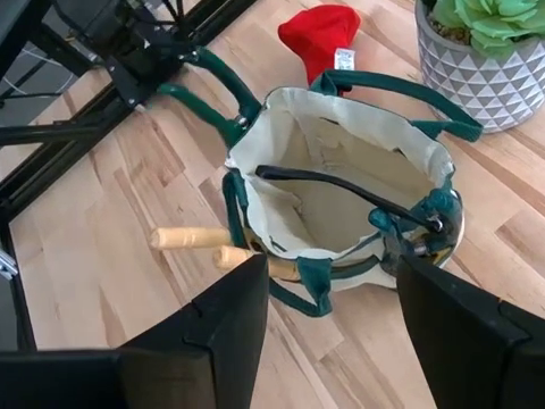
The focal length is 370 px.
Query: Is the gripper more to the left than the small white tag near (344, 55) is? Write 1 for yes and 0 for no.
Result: 1
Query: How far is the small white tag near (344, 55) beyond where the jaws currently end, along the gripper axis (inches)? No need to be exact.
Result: 14
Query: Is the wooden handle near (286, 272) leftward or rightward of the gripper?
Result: left
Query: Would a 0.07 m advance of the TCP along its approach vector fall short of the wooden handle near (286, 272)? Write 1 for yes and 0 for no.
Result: 1
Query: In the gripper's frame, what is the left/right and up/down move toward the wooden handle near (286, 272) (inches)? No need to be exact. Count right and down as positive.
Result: -1, 3
